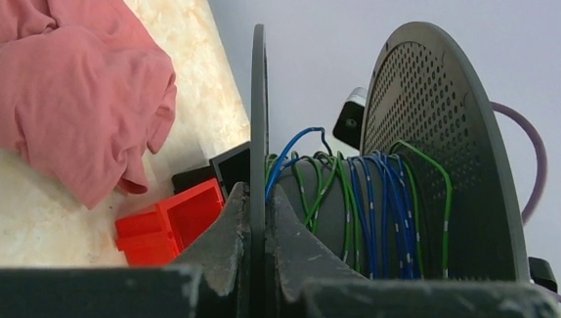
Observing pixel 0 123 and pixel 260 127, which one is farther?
pixel 0 123

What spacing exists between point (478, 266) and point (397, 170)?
0.186ft

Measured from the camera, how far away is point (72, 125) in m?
0.385

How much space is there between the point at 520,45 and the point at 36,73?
0.723 meters

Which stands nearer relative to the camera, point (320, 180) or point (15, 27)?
point (320, 180)

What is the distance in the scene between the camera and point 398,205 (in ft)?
0.555

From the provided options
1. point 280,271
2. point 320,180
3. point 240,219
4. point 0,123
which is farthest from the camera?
point 0,123

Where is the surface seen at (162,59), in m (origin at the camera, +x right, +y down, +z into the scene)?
(-0.157, -0.132, 0.548)

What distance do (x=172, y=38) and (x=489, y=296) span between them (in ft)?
2.249

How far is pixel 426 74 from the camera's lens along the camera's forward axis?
0.535 ft

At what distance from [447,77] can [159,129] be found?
47.9 cm

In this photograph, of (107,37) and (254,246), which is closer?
(254,246)

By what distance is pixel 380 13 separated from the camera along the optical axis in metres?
0.772

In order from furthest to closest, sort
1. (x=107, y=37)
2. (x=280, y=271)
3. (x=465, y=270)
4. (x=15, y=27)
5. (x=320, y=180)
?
(x=107, y=37)
(x=15, y=27)
(x=320, y=180)
(x=465, y=270)
(x=280, y=271)

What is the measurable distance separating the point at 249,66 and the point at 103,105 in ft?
1.616

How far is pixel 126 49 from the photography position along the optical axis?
534 millimetres

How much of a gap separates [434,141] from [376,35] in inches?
26.62

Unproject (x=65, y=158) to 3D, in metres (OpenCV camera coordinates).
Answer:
(-0.200, -0.001, 0.383)

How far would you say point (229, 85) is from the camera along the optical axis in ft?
2.599

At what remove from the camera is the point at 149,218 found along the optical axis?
44.7 centimetres

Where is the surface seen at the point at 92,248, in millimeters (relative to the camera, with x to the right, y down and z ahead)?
(-199, 94, 439)

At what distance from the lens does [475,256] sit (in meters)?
0.132

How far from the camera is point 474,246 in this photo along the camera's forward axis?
0.133m
